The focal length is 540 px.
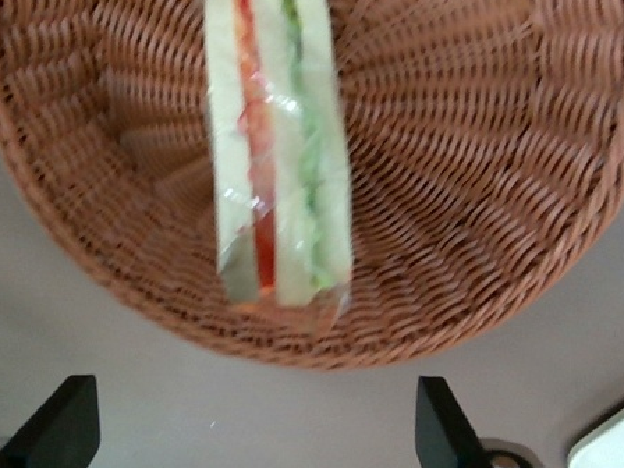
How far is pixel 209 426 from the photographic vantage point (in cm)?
42.2

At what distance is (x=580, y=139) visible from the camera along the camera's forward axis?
235 mm

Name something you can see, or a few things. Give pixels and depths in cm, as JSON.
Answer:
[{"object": "sandwich", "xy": [275, 148], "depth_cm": 19.4}]

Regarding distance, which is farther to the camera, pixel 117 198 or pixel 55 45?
pixel 117 198

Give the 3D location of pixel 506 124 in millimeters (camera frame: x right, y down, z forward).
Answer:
(94, -53, 262)

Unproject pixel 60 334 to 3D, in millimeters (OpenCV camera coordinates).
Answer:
(-185, 74, 396)

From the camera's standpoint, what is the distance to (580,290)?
31.1 centimetres

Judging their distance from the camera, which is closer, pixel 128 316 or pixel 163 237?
pixel 163 237

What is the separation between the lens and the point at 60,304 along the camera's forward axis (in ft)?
1.249

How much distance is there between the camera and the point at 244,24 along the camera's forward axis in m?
0.212

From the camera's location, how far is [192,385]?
1.317 feet

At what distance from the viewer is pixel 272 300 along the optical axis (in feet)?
0.601

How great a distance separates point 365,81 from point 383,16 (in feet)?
0.102

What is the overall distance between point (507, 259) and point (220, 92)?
15.9 centimetres

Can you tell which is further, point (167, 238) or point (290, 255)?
point (167, 238)

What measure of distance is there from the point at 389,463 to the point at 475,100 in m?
0.282

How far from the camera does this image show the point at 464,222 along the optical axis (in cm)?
29.0

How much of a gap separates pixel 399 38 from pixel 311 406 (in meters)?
0.263
